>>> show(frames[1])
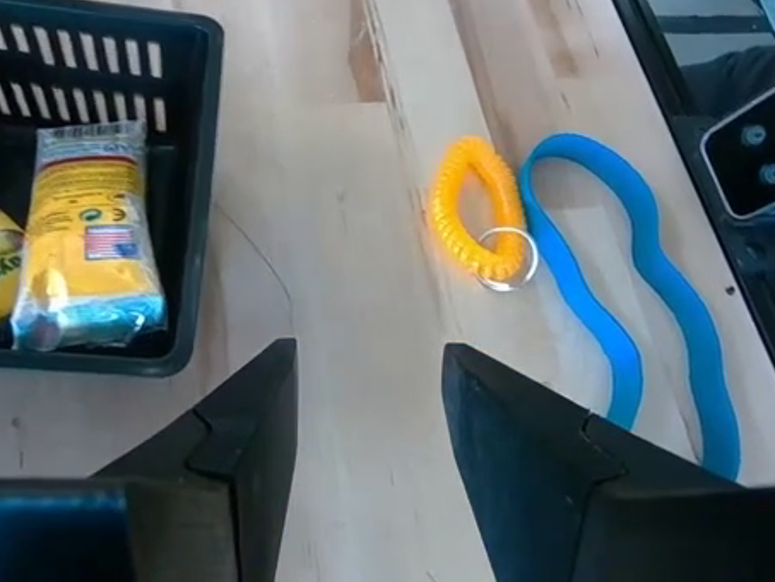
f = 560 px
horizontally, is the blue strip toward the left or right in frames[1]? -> right
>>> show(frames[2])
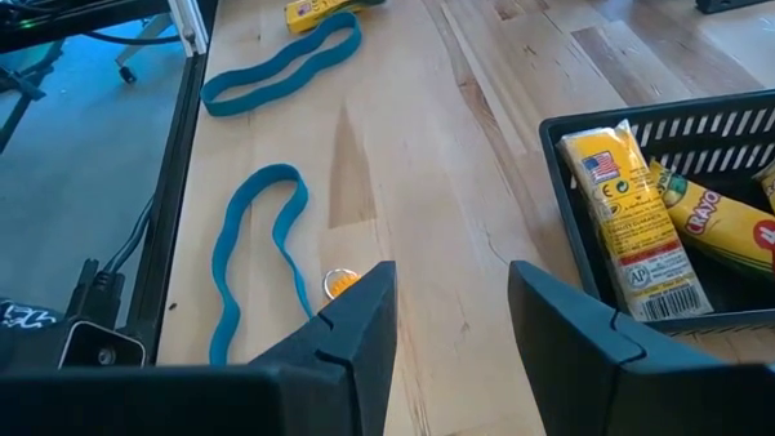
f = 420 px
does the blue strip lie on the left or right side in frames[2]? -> left
